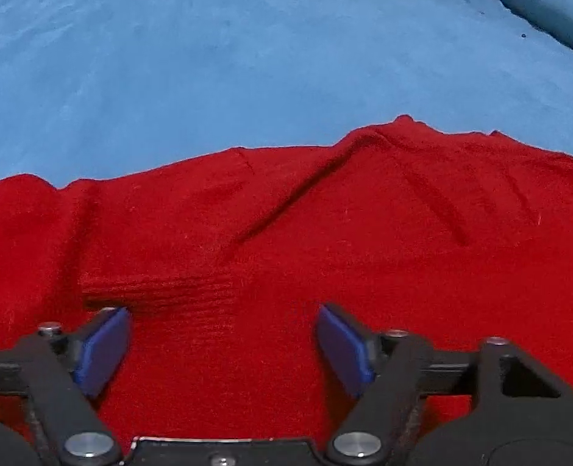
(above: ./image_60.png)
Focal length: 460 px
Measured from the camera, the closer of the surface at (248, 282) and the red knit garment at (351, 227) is the surface at (248, 282).
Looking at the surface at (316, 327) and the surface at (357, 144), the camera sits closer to the surface at (316, 327).
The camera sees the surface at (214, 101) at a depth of 27.4 cm.
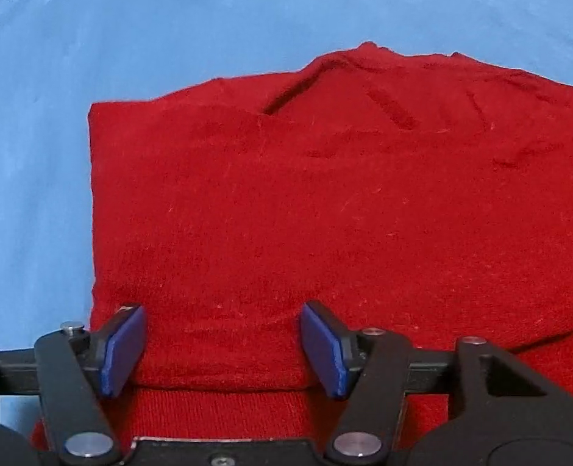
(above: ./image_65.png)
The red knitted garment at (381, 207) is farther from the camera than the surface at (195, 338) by 5.0 cm.
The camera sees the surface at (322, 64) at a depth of 27.6 cm.
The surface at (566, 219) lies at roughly 20.0 cm from the camera.
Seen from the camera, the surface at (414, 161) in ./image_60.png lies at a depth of 25.1 cm.
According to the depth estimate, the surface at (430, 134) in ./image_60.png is 28.1 cm from the camera.
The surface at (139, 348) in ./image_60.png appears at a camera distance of 13.4 cm.
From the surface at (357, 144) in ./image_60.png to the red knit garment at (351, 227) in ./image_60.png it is 7.0 cm.
